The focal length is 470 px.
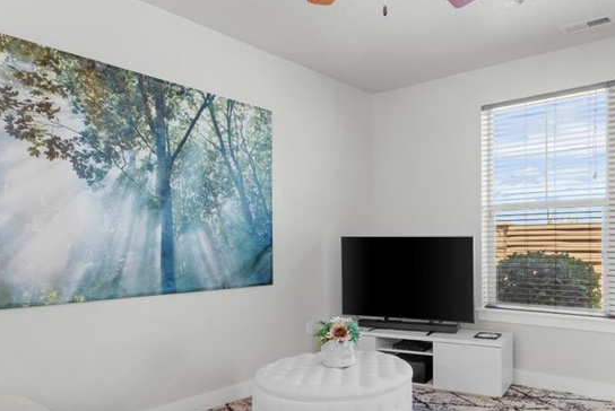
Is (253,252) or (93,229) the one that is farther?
(253,252)

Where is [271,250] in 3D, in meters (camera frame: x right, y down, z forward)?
(-0.24, 0.37, 3.81)

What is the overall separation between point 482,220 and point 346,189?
1329 millimetres

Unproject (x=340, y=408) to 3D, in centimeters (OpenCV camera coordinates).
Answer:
(17, 97, 217)

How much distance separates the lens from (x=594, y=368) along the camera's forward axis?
299 centimetres

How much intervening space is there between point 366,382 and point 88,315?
1656mm

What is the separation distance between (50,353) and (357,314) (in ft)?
7.08

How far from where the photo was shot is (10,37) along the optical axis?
282 centimetres

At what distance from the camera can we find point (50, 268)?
2.84m

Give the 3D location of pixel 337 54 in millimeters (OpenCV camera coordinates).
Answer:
(280, -1182, 3825)

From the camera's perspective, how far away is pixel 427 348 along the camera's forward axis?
12.2 feet

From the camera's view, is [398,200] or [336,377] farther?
[398,200]

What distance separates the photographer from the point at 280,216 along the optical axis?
3894 mm

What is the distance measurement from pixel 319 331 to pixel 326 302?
5.16 ft

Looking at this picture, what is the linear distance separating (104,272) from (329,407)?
63.2 inches

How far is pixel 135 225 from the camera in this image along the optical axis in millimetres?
3156

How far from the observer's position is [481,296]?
3791 mm

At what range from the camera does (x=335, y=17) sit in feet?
10.5

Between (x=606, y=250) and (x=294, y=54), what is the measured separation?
286cm

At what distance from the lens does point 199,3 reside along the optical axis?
127 inches

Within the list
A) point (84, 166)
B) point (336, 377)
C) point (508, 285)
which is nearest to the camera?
point (336, 377)

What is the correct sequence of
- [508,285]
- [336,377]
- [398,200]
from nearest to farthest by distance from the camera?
[336,377] → [508,285] → [398,200]

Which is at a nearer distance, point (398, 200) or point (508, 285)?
point (508, 285)
